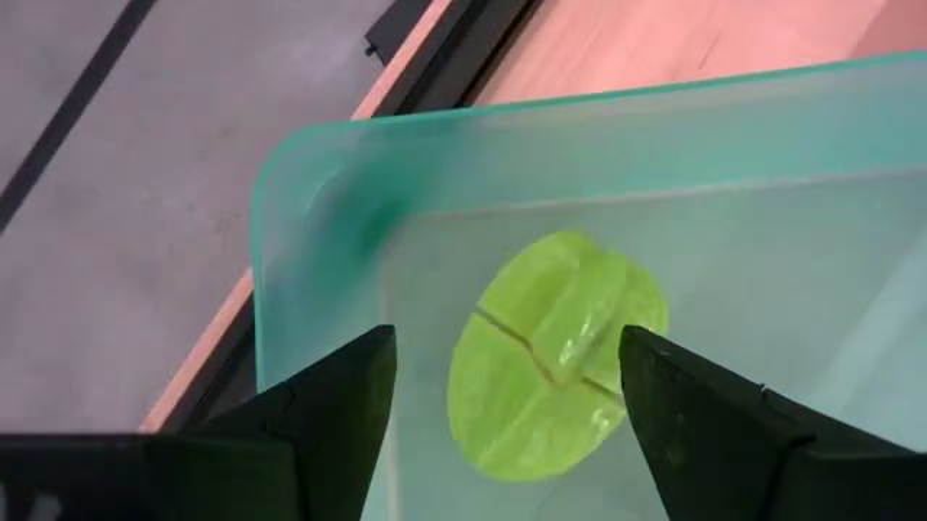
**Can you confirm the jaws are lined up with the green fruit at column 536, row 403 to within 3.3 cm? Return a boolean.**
True

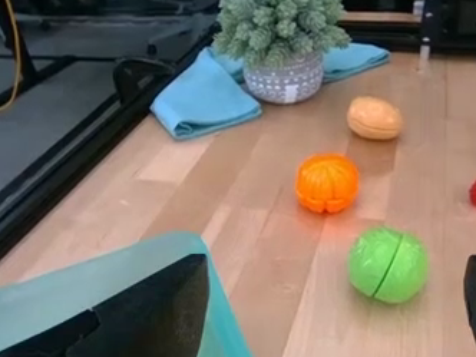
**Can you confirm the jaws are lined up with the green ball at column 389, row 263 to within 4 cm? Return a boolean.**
False

